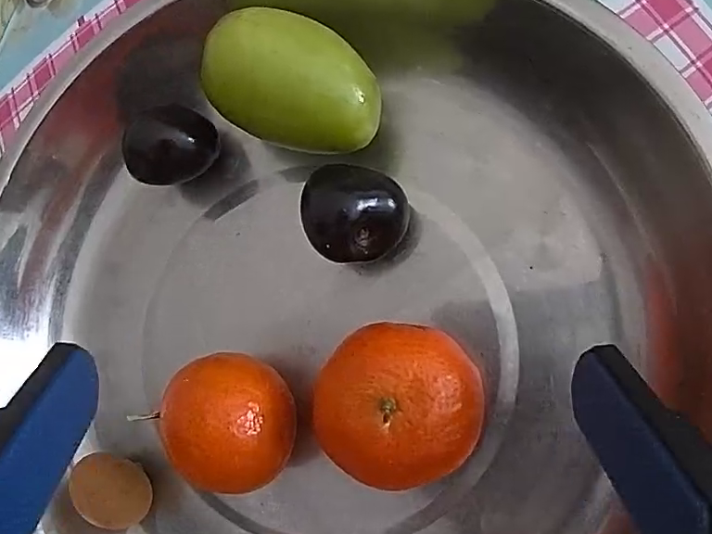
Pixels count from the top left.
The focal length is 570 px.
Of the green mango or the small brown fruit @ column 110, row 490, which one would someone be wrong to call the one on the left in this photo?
The green mango
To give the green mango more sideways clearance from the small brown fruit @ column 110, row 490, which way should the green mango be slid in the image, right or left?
Right
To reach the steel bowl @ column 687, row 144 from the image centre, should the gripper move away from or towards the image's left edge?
Away from
